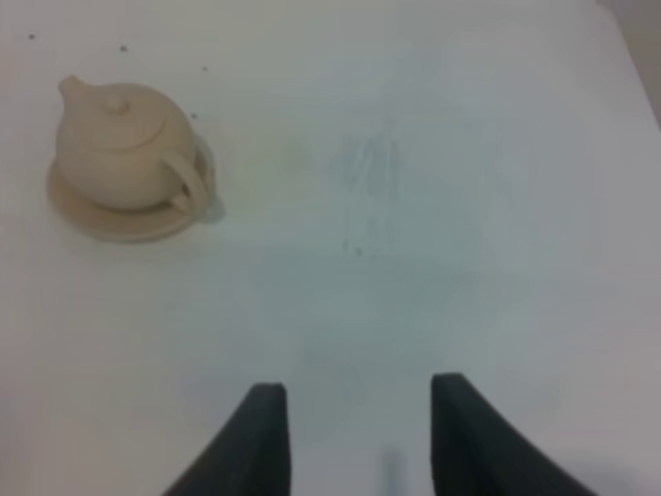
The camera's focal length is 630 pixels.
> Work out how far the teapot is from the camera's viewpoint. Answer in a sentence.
The image puts the teapot at a depth of 15.7 in.
